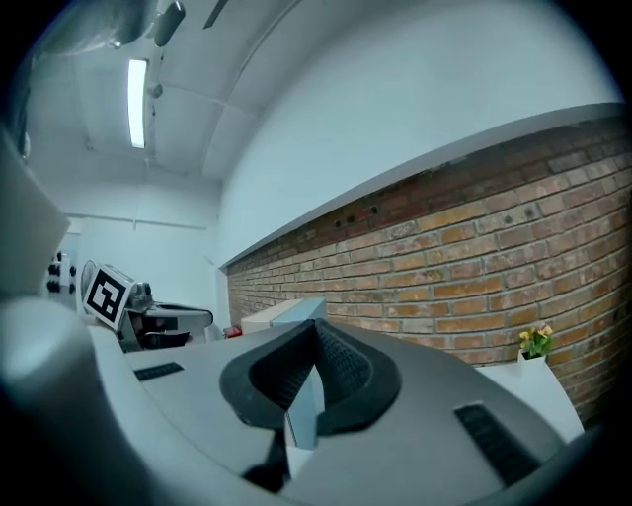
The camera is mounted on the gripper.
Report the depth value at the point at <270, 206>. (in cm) 95.2
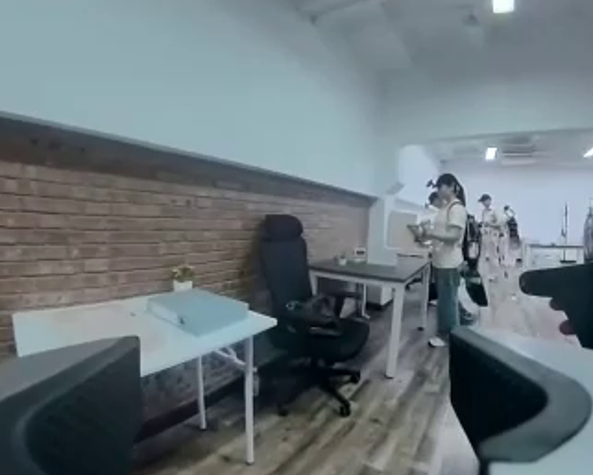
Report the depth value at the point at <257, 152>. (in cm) 155.9
